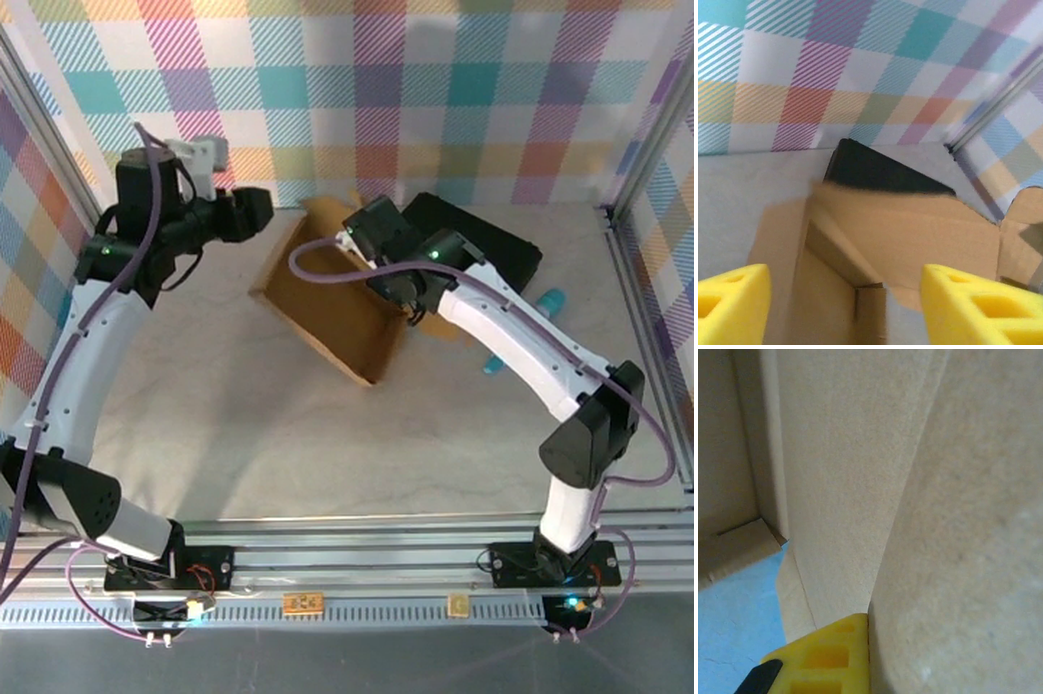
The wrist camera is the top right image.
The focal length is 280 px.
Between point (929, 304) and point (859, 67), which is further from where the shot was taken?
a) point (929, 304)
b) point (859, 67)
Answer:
b
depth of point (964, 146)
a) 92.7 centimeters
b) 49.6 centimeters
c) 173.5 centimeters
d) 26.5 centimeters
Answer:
a
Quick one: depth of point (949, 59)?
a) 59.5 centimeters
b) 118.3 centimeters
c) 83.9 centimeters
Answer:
a
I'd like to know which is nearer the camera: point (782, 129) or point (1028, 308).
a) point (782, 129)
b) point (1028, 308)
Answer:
b
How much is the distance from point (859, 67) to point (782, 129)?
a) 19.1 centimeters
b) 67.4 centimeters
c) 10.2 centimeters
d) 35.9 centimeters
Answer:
a
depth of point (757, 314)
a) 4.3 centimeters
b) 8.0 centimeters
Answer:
b
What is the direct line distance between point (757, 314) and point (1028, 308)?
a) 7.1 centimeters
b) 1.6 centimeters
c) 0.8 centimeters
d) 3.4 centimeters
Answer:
a
